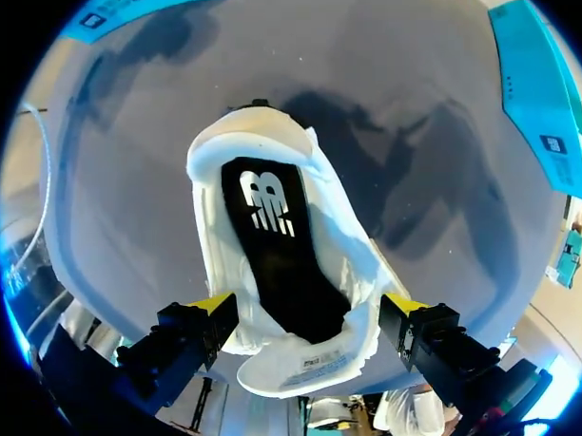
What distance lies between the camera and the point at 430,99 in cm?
15.1

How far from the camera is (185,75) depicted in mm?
152

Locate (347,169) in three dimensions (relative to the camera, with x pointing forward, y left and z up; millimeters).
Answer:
(180, -53, 46)

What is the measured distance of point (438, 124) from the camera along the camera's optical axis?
159 mm

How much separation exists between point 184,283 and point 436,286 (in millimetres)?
346

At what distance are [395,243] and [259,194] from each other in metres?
0.155

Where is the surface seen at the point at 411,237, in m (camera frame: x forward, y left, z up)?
(0.198, -0.136, -0.022)

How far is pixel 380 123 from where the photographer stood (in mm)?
165

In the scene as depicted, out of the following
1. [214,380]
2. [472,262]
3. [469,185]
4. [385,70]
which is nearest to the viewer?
[385,70]

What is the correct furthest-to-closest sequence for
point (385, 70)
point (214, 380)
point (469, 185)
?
point (214, 380) > point (469, 185) > point (385, 70)

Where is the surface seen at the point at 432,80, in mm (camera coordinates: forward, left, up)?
(143, -154, 160)

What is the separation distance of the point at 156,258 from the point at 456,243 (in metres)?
0.398

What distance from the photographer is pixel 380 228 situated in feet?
0.641

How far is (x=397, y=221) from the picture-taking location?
19.3 centimetres

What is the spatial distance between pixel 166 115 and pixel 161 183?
0.076m

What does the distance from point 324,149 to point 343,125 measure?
0.097ft

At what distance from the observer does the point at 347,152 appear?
0.574 ft

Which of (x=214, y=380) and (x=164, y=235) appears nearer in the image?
(x=164, y=235)

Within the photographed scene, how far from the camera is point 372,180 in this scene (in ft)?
0.596

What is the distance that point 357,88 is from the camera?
0.510 feet

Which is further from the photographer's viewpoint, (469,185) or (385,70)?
(469,185)

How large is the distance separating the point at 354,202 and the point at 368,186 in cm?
2.2

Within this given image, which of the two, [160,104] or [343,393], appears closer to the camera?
[160,104]
